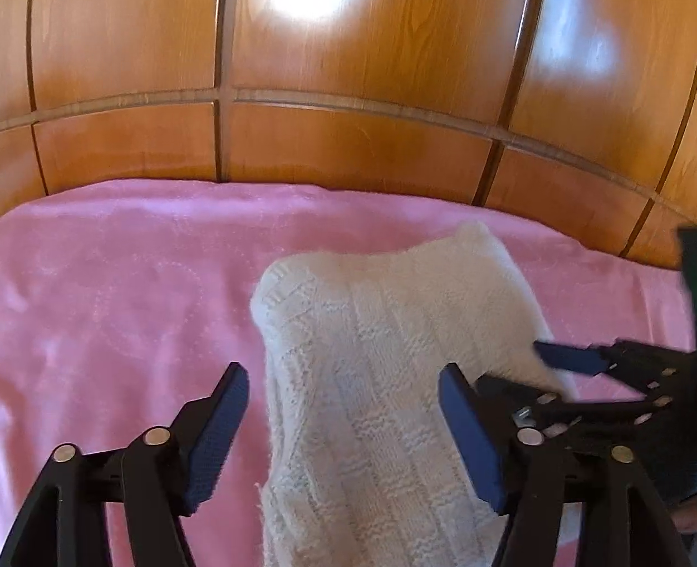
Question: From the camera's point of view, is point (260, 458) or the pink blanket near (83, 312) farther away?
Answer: pink blanket near (83, 312)

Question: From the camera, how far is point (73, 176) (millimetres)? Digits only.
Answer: 411

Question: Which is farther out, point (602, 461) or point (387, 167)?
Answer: point (387, 167)

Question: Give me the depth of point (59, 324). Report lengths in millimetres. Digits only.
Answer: 231

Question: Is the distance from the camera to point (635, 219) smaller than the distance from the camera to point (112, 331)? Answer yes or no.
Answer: No.

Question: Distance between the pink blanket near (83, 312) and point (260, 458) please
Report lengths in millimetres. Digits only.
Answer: 214

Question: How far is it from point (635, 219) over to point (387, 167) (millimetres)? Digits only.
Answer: 505

